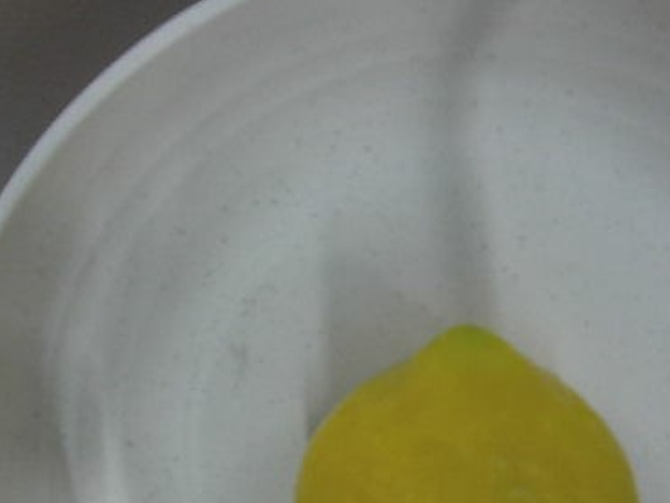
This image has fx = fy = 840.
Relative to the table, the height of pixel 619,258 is zero centimetres.
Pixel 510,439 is five centimetres above the table.
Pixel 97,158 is two centimetres above the table.
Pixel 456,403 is four centimetres above the table.
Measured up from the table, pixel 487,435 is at five centimetres.
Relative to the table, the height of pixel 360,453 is four centimetres.
